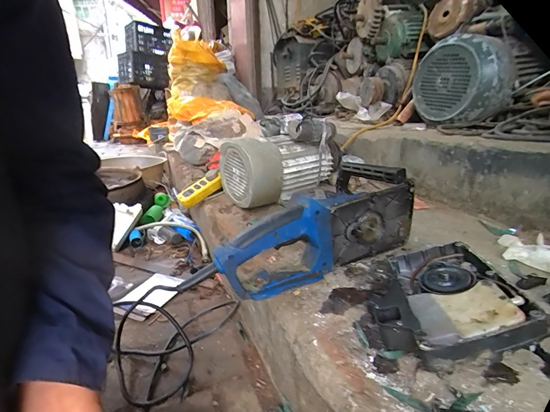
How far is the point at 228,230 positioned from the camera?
798mm

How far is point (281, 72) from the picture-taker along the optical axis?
2179mm

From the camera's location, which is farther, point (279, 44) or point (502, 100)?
point (279, 44)

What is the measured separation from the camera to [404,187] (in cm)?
58.1

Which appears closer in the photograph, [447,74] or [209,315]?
[209,315]

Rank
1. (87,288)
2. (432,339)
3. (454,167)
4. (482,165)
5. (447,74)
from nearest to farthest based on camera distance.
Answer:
1. (87,288)
2. (432,339)
3. (482,165)
4. (454,167)
5. (447,74)

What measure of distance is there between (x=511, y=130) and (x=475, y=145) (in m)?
0.115

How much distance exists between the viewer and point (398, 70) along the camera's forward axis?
119.7cm

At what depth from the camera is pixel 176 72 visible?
202.9cm

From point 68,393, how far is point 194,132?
4.225 ft

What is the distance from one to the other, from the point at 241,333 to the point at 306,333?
0.855 ft

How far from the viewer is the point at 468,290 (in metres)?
0.362

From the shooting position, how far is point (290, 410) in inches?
18.11

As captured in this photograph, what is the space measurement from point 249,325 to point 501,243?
50.5 cm

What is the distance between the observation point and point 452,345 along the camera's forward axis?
312 mm

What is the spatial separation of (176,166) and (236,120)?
1.284 feet

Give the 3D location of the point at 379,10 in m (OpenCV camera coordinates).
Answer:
(0.444, -0.829, 1.338)

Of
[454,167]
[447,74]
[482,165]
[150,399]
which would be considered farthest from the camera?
[447,74]

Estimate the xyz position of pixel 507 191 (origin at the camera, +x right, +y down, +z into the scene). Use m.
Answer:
(0.485, -0.030, 0.649)

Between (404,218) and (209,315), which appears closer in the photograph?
(404,218)

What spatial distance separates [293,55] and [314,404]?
1985 mm

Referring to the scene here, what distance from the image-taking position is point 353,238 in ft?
1.783

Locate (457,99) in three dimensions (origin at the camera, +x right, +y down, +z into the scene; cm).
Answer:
(50.3, -29.3, 86.1)
